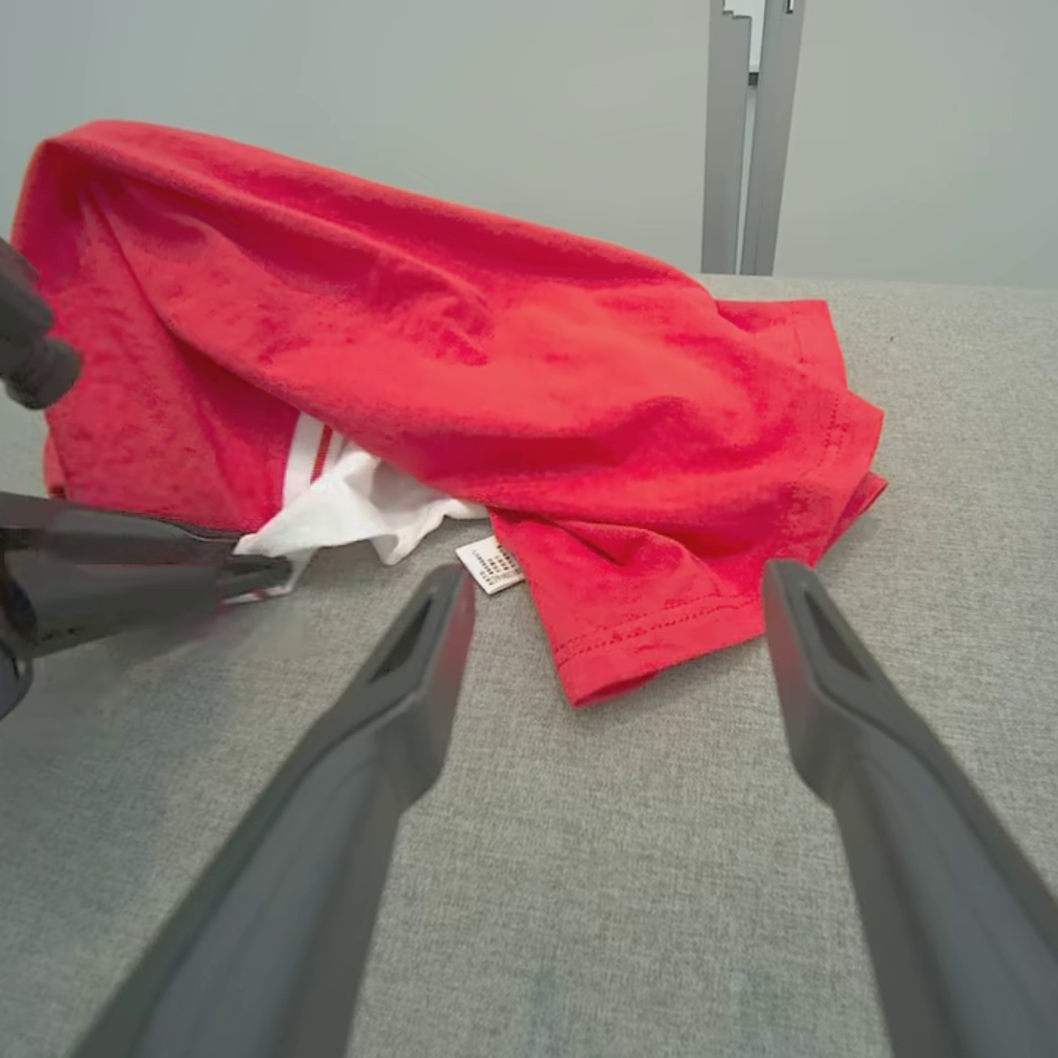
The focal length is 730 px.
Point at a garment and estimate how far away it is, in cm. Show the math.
Position in the image: (416, 340)
Endpoints: (391, 564), (487, 212)
Apparent size = √((487 - 391)² + (564 - 212)²) = 365 px
True size ≈ 14.4 cm
Distance = focal length · true size / apparent size = 730 · 14.4 / 365 = 28.8 cm
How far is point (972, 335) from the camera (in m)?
0.370
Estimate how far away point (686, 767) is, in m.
0.201
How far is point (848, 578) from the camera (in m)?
0.244
